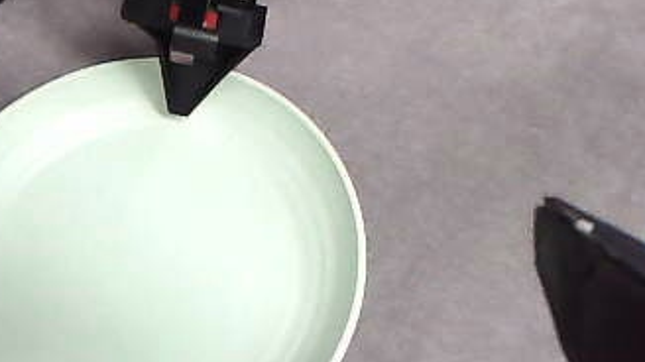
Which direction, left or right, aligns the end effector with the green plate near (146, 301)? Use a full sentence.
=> For alignment with the green plate, the direction of travel is left.
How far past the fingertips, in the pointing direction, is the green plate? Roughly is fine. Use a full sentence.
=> The forward offset of the green plate from the gripper's fingertips along the gripper's axis is 22 cm.
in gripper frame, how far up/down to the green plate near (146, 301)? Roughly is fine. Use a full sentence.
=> The up/down offset of the green plate near (146, 301) from the tool axis, in gripper coordinates, is 17 cm down.
